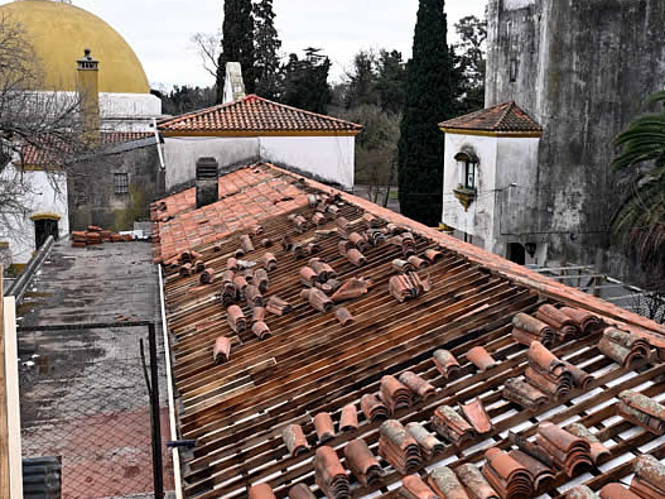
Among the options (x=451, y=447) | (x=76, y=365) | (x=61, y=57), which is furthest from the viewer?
(x=61, y=57)

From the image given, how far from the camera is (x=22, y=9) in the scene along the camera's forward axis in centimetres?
3186

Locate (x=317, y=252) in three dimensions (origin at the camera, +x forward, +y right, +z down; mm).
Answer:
(8336, -185, 25)

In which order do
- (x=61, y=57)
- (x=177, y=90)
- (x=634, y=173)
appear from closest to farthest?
(x=634, y=173)
(x=61, y=57)
(x=177, y=90)

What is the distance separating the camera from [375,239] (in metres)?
8.05

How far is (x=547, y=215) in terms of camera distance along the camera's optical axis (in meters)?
22.0

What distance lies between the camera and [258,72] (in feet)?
141

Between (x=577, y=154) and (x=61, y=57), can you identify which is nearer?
(x=577, y=154)

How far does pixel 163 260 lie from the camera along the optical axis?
9.86m

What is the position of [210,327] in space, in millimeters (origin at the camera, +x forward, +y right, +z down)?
(6934, -1220, 773)

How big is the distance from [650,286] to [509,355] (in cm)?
1375

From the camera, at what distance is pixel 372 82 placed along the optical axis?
51148mm

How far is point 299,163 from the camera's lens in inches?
666

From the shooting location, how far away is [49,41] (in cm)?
3052

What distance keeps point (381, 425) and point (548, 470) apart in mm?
1106

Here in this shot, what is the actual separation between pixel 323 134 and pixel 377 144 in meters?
26.3

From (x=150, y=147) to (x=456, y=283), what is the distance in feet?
79.3

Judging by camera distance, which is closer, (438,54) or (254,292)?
(254,292)

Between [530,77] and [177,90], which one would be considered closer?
[530,77]

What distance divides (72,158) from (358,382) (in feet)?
40.7

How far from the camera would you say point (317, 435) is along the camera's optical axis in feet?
14.5

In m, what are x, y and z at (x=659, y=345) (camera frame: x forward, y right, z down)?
(4.29, 1.98, 0.58)

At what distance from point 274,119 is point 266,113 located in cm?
48
